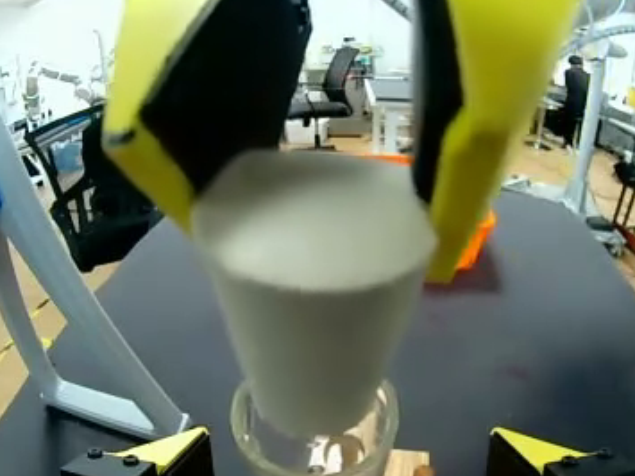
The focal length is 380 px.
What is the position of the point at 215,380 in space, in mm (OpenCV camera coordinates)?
(-89, 119, 301)

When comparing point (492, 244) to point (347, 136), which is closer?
point (492, 244)

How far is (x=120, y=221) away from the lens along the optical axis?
1.145m

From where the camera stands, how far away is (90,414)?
0.253m

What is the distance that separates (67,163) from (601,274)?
508.3cm

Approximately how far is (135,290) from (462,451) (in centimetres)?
39.1

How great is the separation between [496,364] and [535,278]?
0.529 feet

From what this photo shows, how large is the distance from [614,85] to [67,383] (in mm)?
6165

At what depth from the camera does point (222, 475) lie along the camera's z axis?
223 millimetres

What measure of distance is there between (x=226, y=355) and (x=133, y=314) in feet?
0.456

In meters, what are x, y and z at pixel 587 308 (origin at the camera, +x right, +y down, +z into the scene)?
(0.304, 0.070, 0.346)

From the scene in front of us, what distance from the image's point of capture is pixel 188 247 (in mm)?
498

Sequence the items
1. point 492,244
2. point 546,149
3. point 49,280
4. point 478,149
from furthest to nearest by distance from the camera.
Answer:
point 546,149, point 492,244, point 49,280, point 478,149

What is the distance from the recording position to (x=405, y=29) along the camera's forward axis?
4374 mm

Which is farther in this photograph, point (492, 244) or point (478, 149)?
point (492, 244)

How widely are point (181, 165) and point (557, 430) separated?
0.308 m

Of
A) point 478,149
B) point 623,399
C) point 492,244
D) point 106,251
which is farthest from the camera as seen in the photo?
point 106,251

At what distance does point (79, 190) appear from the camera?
3.659 feet

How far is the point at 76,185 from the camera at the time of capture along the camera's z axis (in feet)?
3.655

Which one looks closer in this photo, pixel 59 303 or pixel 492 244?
pixel 59 303

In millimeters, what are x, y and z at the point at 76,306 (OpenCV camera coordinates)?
(-142, 34, 187)

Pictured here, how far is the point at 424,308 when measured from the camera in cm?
36.5

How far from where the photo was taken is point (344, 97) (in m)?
2.788
